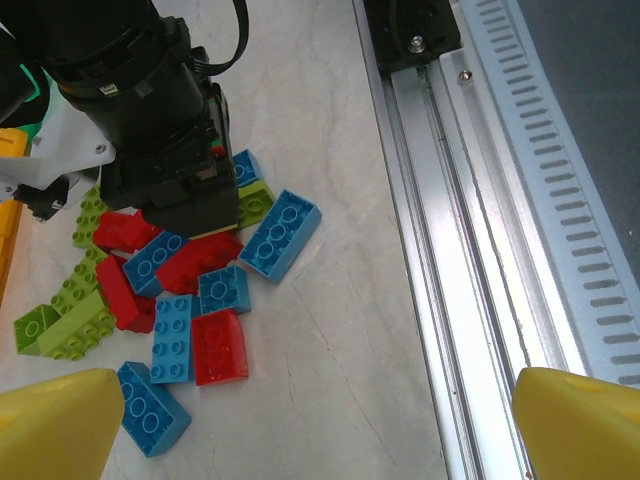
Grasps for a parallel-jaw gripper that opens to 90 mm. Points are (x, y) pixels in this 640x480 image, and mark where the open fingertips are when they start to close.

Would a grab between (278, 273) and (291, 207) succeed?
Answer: No

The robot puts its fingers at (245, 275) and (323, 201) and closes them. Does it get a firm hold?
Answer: No

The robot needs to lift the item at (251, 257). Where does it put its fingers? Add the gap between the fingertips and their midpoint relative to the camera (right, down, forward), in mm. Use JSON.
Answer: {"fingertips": [[249, 226], [325, 249]], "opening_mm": 69, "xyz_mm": [-22, -3, 307]}

